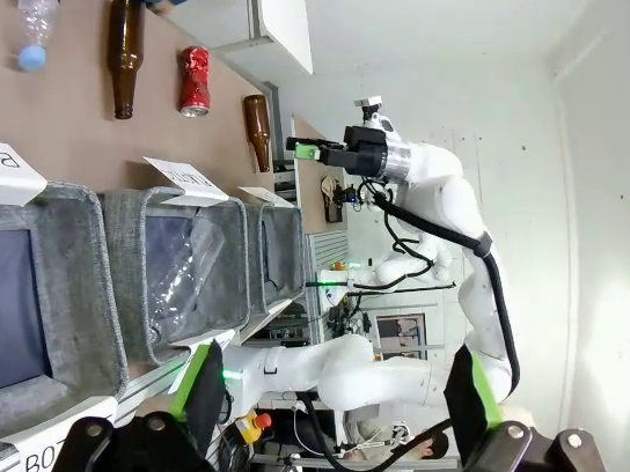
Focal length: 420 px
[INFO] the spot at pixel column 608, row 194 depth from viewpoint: 2338 mm.
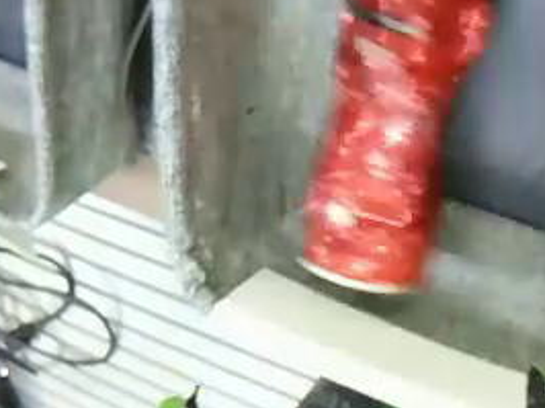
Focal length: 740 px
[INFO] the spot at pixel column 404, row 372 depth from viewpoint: 265 mm.
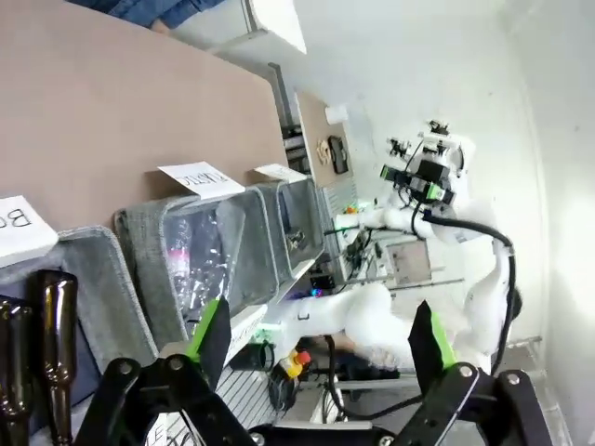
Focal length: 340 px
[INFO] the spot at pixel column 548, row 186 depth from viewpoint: 2524 mm.
